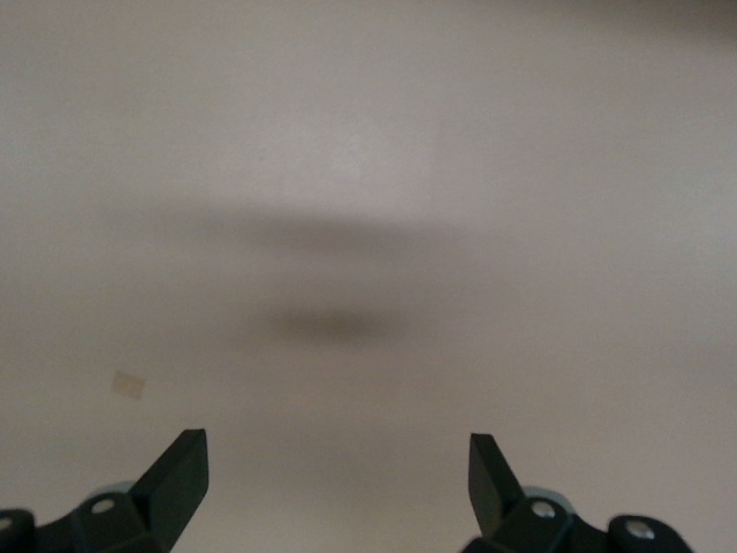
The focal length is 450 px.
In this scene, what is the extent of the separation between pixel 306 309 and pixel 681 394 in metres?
0.416

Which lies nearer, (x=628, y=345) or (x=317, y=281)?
(x=317, y=281)

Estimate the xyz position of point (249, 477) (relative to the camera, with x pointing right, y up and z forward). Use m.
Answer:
(-0.128, -0.209, 0.466)

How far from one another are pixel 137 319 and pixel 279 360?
14.1 cm

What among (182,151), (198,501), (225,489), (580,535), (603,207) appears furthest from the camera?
(225,489)

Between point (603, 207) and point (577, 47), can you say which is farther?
point (603, 207)

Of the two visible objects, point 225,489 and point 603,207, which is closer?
point 603,207

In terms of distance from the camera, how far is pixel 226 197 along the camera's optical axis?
412 millimetres

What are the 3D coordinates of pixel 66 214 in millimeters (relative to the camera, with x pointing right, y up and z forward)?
(-280, 58, 405)

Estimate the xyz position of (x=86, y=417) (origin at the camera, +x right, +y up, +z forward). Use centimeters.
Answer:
(-28.5, -14.0, 44.2)

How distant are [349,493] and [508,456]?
0.579ft

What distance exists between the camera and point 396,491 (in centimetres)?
48.1

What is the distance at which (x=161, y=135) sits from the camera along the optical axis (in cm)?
39.8

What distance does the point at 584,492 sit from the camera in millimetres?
497

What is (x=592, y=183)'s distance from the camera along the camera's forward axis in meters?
0.432

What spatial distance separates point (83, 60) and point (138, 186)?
0.113 metres

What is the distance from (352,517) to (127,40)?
515 mm

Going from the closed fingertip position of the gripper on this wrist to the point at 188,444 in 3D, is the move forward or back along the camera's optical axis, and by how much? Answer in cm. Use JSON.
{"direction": "back", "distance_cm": 2.8}

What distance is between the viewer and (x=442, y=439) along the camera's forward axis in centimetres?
47.2

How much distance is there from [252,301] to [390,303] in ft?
0.441

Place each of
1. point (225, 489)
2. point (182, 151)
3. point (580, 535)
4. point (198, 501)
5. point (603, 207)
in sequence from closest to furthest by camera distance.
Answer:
point (580, 535)
point (198, 501)
point (182, 151)
point (603, 207)
point (225, 489)

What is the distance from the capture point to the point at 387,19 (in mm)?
392

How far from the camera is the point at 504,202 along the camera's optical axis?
43.0cm

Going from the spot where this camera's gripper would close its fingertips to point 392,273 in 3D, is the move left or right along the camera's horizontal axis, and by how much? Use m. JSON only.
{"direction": "right", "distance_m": 0.031}

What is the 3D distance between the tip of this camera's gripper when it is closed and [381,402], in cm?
30.4

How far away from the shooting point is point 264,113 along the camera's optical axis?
0.400m

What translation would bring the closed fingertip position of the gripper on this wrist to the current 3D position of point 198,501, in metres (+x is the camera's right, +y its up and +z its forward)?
(-0.044, -0.011, -0.024)
